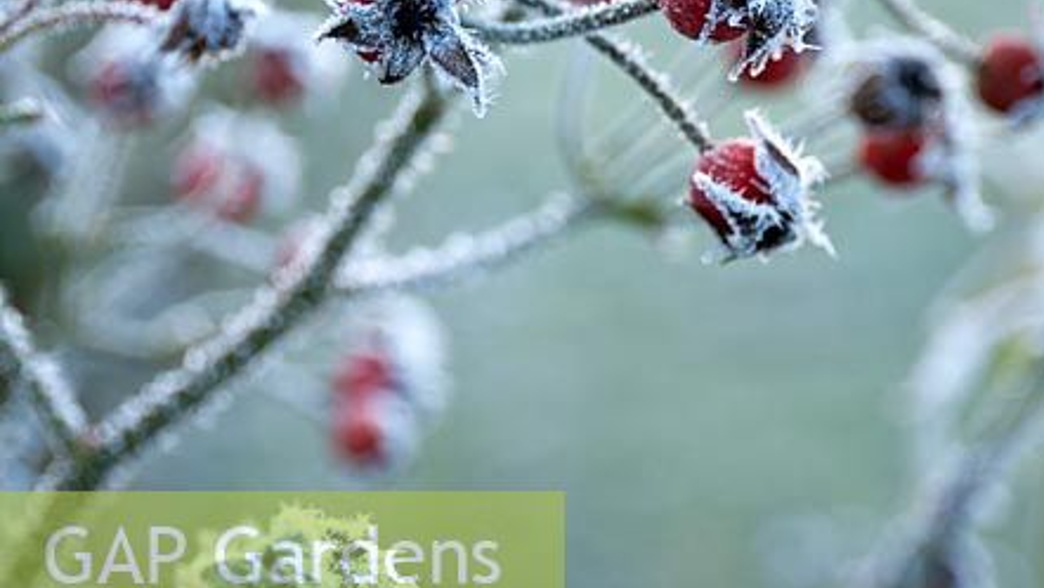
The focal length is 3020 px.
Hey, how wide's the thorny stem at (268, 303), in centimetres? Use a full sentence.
From the image, the width of the thorny stem at (268, 303) is estimated at 0.6 centimetres.
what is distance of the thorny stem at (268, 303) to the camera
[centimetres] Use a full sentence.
From where the picture was taken, the thorny stem at (268, 303) is about 35.7 centimetres away.
